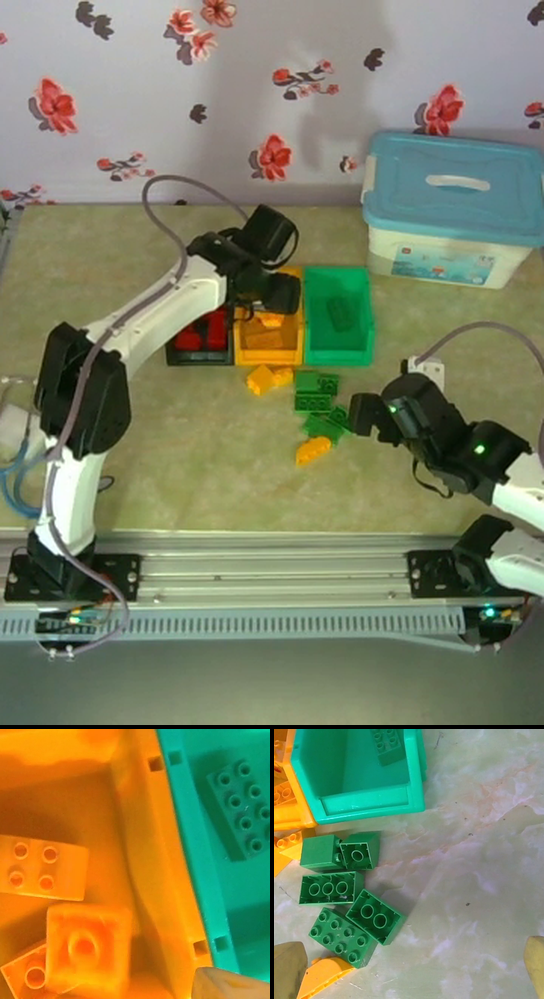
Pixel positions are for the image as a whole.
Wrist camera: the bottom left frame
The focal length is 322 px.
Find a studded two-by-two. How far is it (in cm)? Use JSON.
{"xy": [35, 865], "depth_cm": 17.8}
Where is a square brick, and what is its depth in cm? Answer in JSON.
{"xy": [86, 948], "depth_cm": 18.5}
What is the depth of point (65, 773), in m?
0.209
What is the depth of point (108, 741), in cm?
17.3
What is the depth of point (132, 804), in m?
0.179
